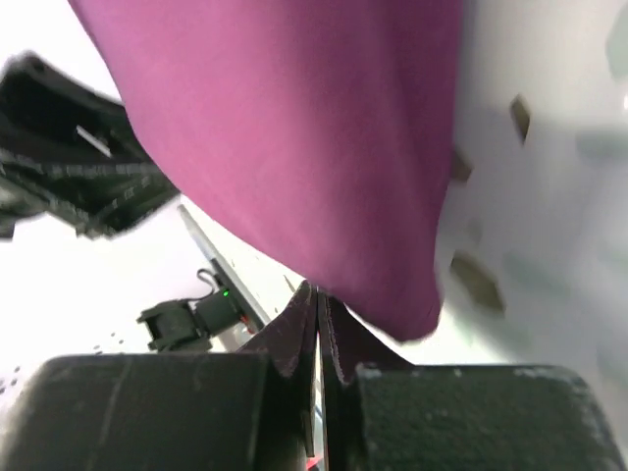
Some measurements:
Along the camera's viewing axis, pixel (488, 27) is 3 inches out.
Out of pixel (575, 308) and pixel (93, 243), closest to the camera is pixel (575, 308).
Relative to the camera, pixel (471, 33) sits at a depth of 3 inches.
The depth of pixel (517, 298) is 4 inches.
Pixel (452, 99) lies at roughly 3 inches from the camera.
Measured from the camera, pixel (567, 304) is 3 inches away.
